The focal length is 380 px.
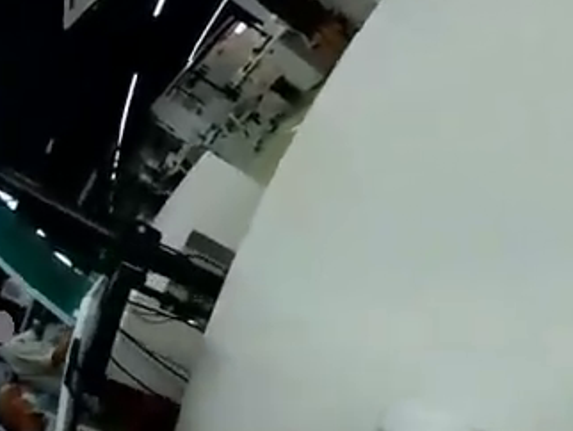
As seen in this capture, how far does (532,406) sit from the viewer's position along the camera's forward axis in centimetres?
9.8

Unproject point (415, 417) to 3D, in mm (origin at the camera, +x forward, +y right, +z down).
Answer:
(99, 38, 62)

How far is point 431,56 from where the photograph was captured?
330 millimetres

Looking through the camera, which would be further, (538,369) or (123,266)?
(123,266)

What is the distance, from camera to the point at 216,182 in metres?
1.901

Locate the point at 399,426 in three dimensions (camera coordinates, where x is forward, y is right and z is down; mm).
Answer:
(98, 33, 64)

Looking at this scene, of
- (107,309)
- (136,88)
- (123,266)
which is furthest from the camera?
(136,88)

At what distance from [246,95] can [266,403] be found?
4760mm

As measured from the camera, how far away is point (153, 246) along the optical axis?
503 mm

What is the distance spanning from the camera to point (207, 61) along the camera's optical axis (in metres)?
5.160

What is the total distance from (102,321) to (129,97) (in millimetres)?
5469

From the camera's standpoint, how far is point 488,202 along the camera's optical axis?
0.563ft

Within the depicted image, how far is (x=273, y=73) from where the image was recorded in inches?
169.89

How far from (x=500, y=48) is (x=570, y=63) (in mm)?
78

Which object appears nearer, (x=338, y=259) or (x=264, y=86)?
(x=338, y=259)

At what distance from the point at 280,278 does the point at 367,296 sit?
12.8cm

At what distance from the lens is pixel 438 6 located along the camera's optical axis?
408 mm

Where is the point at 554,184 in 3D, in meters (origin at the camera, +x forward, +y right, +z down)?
(0.141, 0.120, -0.020)

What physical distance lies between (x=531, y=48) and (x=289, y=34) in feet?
12.806

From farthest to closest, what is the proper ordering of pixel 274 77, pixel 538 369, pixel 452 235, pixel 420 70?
1. pixel 274 77
2. pixel 420 70
3. pixel 452 235
4. pixel 538 369

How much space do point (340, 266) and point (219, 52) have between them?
5.562m

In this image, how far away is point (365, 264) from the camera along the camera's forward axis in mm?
233

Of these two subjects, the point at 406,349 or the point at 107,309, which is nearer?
the point at 406,349
